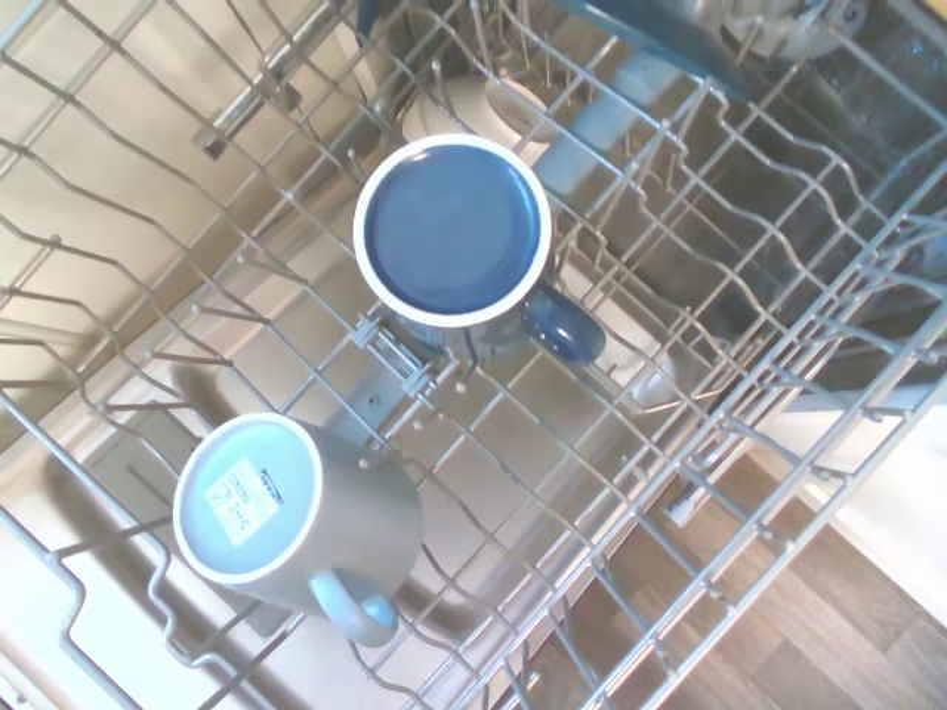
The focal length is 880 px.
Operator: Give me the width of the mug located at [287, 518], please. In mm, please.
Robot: 76mm
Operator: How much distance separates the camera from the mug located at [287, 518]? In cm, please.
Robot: 37.7cm
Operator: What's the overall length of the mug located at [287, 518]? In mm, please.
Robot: 117mm
